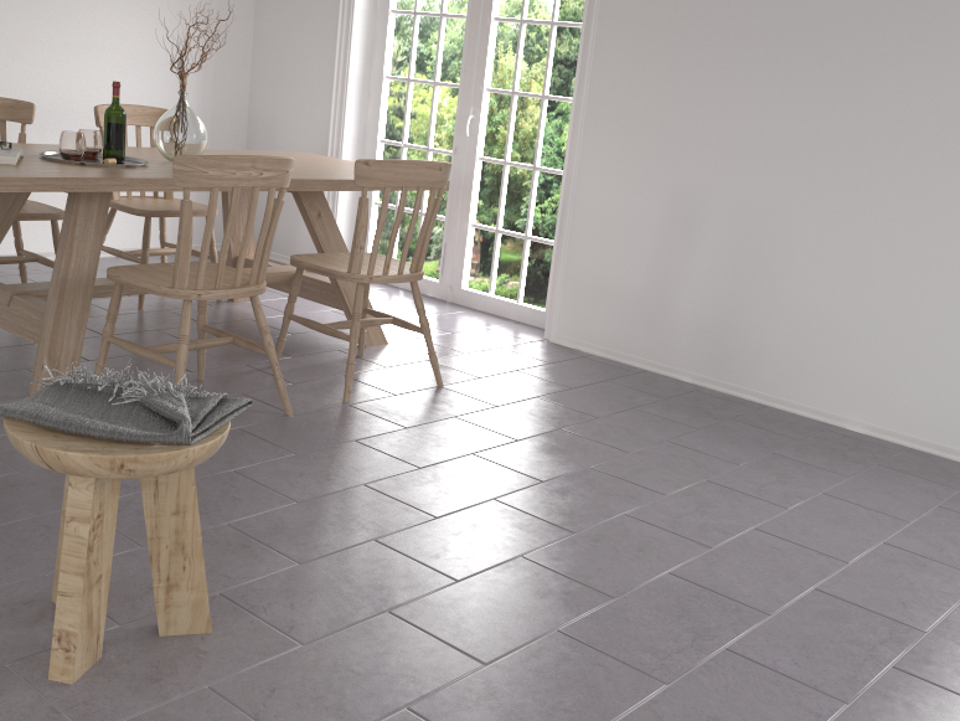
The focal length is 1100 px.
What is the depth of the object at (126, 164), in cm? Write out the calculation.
Edges: (38, 156), (147, 164)
Physical size ≈ 41.7 cm
Size in the image = √((147 - 38)² + (164 - 156)²) = 109 px
Depth = focal length × physical size / size in the image = 1100 × 41.7 / 109 = 420.8 cm
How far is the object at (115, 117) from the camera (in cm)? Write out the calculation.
Edges: (117, 81), (114, 161)
Physical size ≈ 31.0 cm
Size in the image = √((117 - 114)² + (161 - 81)²) = 80 px
Depth = focal length × physical size / size in the image = 1100 × 31.0 / 80 = 426.2 cm
